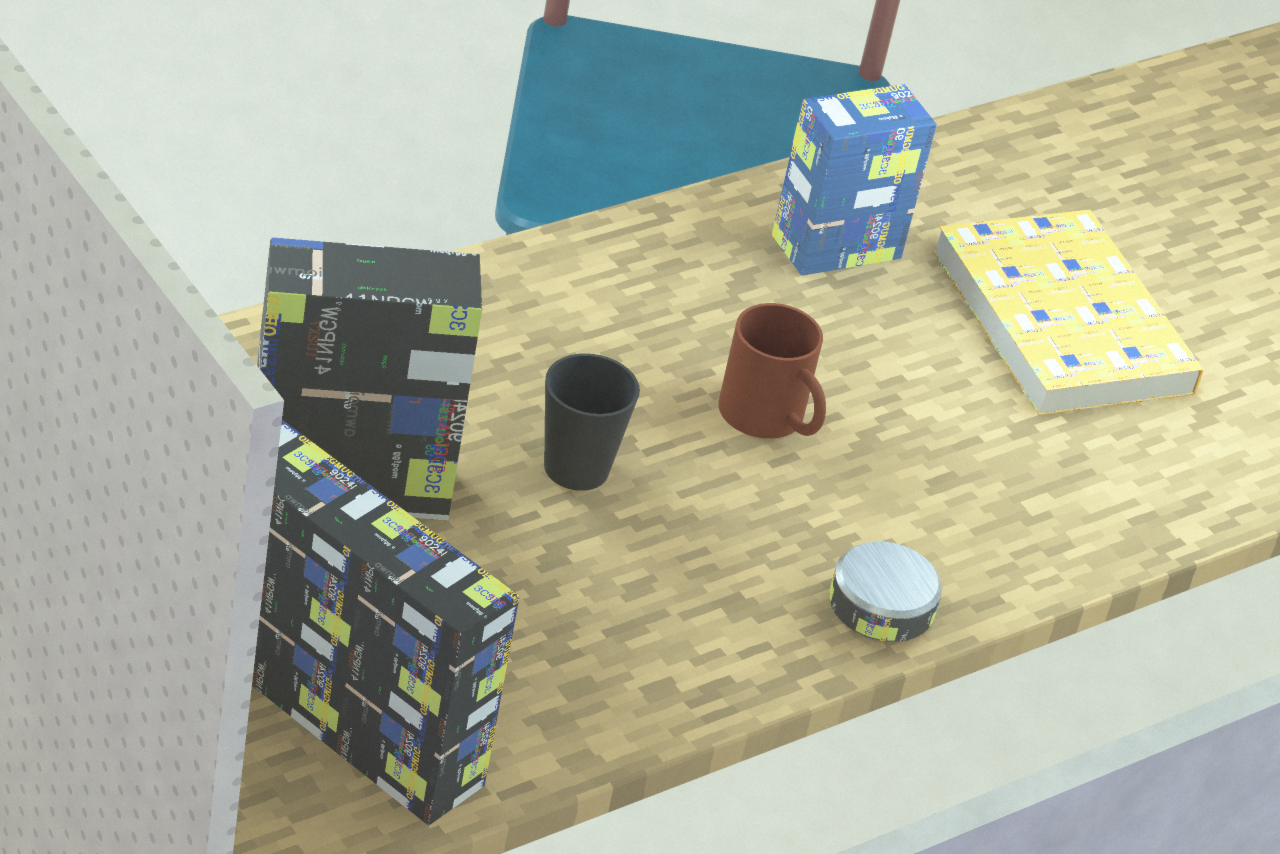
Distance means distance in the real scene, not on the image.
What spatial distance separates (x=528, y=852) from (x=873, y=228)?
968 mm

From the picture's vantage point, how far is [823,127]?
284.4cm

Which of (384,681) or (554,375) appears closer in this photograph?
(384,681)

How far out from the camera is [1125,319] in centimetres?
290.7

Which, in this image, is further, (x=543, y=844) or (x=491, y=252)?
(x=543, y=844)

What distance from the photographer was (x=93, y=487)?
218.7 cm

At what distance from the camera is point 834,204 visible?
2.885 m

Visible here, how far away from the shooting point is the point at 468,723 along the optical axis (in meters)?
2.341

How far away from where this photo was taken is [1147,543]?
2734mm

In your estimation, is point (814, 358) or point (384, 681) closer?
point (384, 681)

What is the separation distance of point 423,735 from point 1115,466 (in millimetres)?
742

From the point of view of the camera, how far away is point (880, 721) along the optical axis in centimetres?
381.6

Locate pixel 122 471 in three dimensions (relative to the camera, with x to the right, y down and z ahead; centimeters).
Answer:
(-33.1, 2.8, 213.7)

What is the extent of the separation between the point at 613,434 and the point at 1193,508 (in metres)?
0.505

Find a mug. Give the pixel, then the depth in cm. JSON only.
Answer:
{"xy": [773, 373], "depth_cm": 271.1}

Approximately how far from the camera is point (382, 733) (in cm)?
237.1

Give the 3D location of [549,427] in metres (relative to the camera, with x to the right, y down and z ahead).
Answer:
(-0.072, 0.000, 2.644)

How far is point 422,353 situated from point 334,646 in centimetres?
26.1
